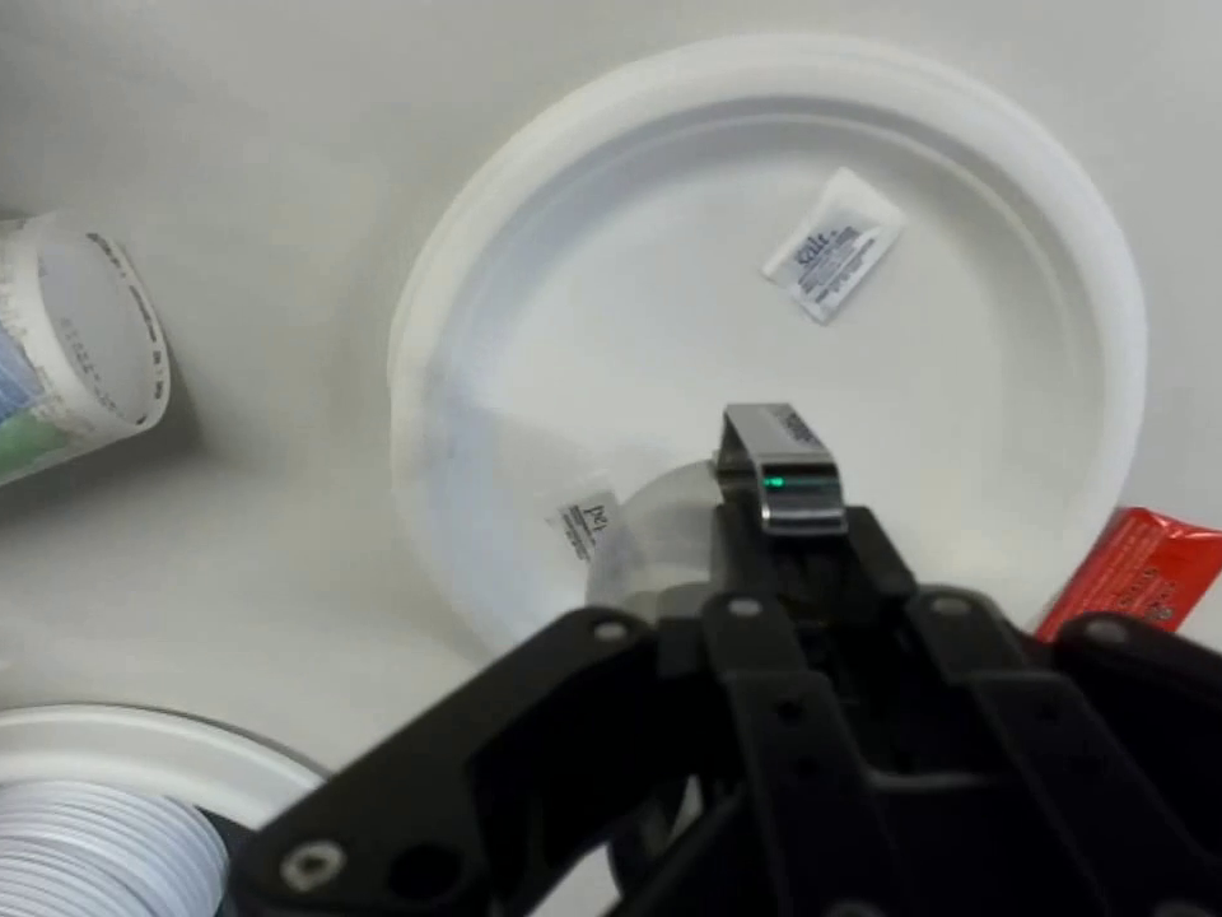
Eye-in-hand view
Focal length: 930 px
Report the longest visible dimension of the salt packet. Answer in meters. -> approximately 0.038 meters
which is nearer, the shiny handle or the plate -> the shiny handle
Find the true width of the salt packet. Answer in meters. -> approximately 0.026 meters
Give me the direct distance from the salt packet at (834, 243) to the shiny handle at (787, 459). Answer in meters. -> approximately 0.129 meters
